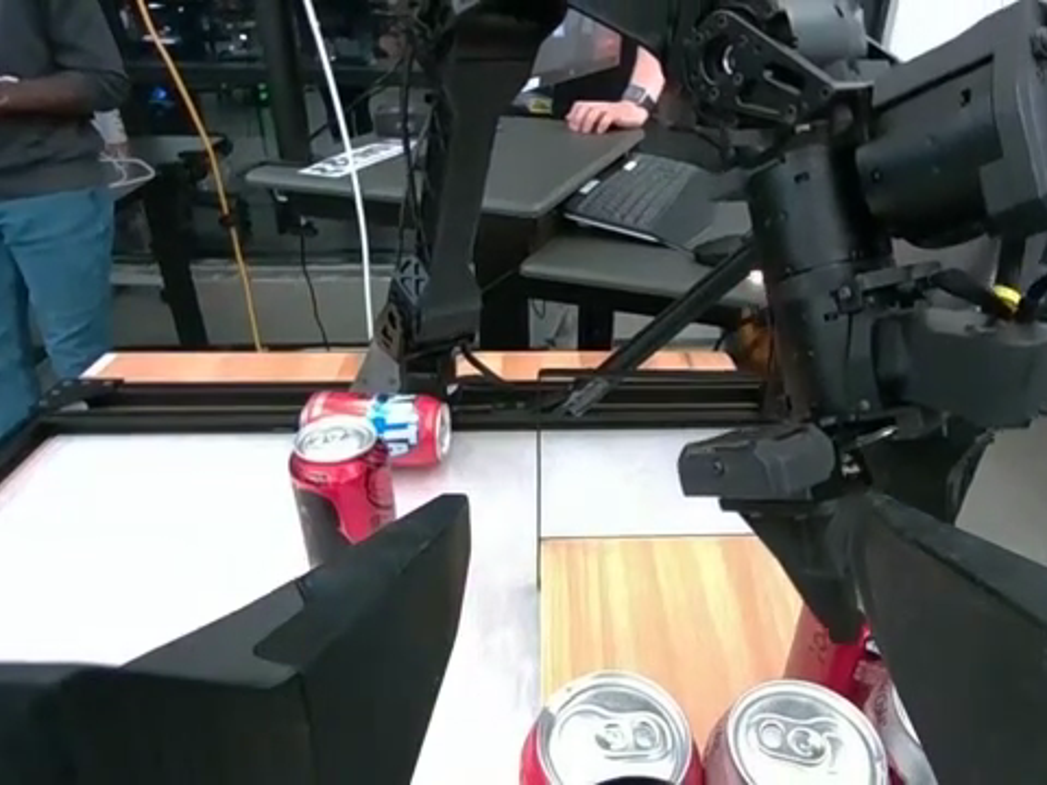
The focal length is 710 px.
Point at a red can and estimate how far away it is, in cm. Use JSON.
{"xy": [339, 461], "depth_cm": 45.9}
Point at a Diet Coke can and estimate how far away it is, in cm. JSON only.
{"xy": [843, 666], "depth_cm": 32.8}
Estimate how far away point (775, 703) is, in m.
0.261
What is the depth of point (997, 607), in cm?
7.2
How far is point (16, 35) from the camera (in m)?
1.321
